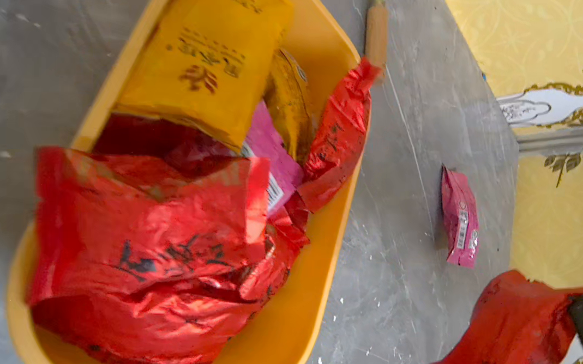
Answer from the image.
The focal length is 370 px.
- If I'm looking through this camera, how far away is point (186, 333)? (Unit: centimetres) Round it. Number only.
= 19
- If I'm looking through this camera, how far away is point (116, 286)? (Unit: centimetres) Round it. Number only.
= 16
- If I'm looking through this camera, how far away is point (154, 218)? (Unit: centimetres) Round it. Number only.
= 15
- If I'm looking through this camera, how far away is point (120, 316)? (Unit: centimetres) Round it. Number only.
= 17
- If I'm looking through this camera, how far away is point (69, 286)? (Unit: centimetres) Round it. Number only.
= 15
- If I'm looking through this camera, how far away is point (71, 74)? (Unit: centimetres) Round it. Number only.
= 23
